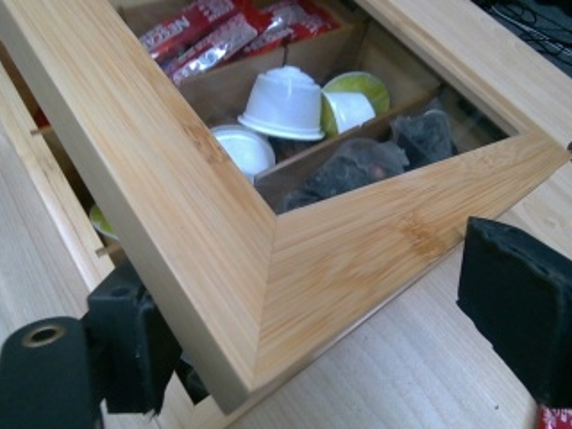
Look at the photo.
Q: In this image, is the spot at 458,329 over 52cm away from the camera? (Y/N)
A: N
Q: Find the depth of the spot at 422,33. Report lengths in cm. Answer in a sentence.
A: As far as I can tell, the spot at 422,33 is 24.7cm from the camera.
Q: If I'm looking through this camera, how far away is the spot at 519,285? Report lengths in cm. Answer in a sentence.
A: From the viewpoint of this photo, the spot at 519,285 is 7.5cm away.
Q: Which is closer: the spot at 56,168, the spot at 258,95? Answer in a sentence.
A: In the depth comparison of the spot at 56,168 and the spot at 258,95, the closer one is the spot at 56,168.
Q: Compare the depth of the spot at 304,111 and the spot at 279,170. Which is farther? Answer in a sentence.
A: Of the spot at 304,111 and the spot at 279,170, the camera is farther from the spot at 304,111.
